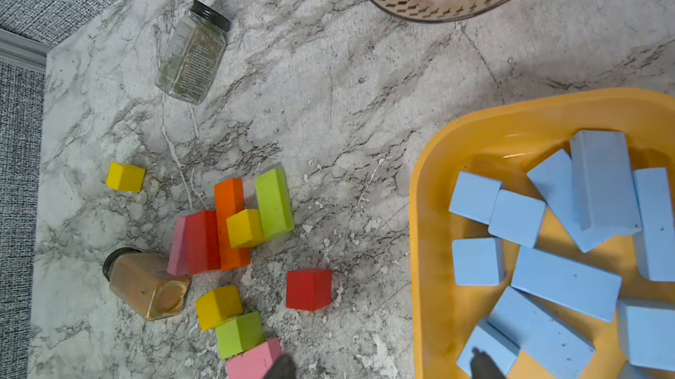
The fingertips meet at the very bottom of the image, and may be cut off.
What is the separation between the fingertips and the light blue block at <655, 241>? Use centimetres.
18.7
teleop check: sideways distance from claw to the bottle at <152, 290>? Use centimetres. Positive means right.
-25.1
Estimate how much forward motion is left before the fingertips draw even with the bottle at <152, 290>. Use centimetres.
21.9
